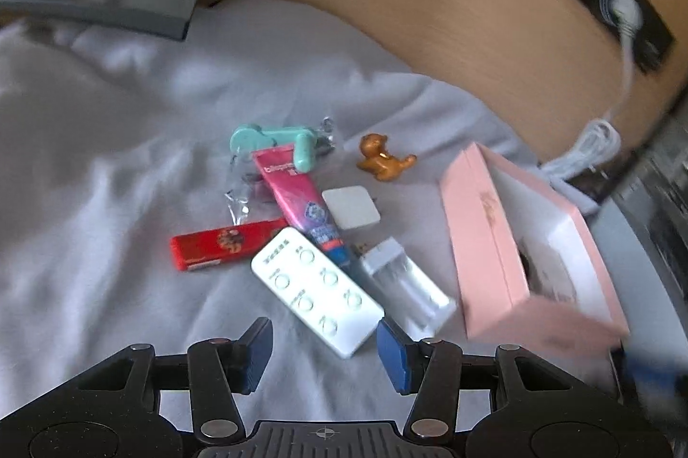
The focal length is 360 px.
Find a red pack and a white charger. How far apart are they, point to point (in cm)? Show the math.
Red pack: pixel (222, 244), depth ≈ 21.4 cm
White charger: pixel (351, 209), depth ≈ 26.5 cm
Offset across the image ≈ 8.6 cm
Depth offset = 26.5 − 21.4 = 5.1 cm
Total distance = √(offset across the image² + depth offset²) = √(8.6² + 5.1²) = 10.0 cm
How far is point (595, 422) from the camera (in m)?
0.051
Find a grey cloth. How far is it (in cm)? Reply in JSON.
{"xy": [60, 220], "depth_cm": 17.9}
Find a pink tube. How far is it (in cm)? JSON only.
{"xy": [299, 205], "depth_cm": 24.2}
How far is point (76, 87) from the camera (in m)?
0.215
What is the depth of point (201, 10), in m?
0.259
